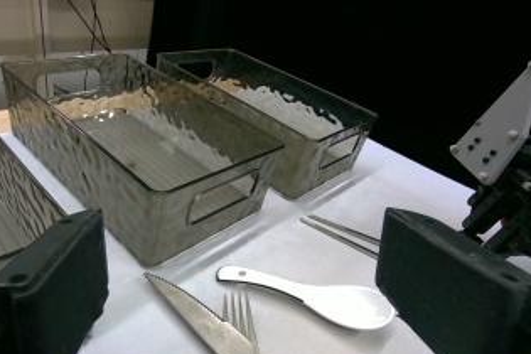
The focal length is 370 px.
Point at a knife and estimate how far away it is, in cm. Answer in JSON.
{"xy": [233, 348], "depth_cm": 24.2}
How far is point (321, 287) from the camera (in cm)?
29.5
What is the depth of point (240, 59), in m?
0.577
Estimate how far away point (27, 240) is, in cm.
28.4
